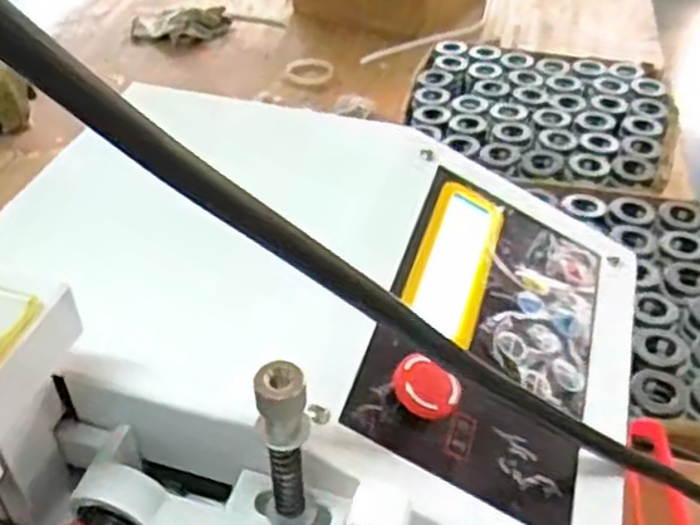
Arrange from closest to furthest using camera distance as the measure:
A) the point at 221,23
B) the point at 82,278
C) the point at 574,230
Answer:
the point at 82,278
the point at 574,230
the point at 221,23

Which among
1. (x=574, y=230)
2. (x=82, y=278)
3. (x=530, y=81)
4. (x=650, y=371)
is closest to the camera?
(x=82, y=278)

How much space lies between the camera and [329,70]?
1.476 m

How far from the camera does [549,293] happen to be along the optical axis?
0.341 m

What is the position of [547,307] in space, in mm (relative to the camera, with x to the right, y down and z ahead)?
(83, 19, 335)

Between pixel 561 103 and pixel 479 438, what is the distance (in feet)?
2.682

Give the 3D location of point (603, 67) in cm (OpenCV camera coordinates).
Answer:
(34.8, -26.8, 109.8)

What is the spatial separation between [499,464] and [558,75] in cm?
89.8

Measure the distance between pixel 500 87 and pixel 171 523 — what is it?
0.901m

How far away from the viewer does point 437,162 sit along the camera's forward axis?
367mm

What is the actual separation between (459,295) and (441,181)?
0.066 meters

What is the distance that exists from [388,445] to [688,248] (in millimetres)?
625

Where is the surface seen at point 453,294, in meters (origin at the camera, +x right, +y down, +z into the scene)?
(0.042, 0.013, 0.320)

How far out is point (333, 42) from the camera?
1626 mm

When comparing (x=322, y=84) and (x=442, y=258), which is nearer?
(x=442, y=258)

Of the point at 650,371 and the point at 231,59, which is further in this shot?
the point at 231,59

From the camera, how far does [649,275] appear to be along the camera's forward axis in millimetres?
761

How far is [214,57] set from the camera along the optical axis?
1.512m

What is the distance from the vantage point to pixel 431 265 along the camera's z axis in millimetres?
328

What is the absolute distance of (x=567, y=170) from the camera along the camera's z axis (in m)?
0.902

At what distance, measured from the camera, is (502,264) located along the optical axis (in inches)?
13.47

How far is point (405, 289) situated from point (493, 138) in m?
0.672

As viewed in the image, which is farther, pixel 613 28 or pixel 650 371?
pixel 613 28
